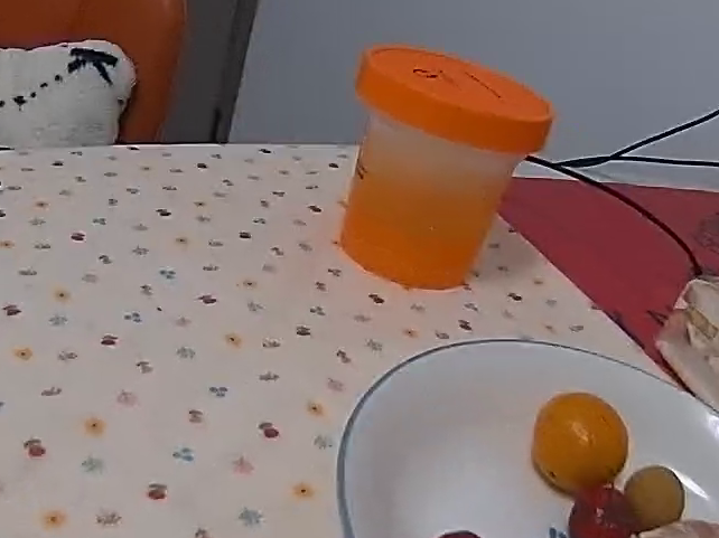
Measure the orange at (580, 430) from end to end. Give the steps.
Real span ≈ 3.7 cm
Edge pixels: (580, 393), (580, 490)
Apparent span = 490 - 393 = 97 px
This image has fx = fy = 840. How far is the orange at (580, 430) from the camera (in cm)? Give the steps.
Distance = focal length × real span / apparent span = 840 × 3.7 / 97 = 32.0 cm
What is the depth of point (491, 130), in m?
0.376
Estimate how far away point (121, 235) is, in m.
0.409
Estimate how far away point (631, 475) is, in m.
0.308
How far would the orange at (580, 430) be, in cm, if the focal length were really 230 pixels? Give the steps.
Distance = focal length × real span / apparent span = 230 × 3.7 / 97 = 8.8 cm
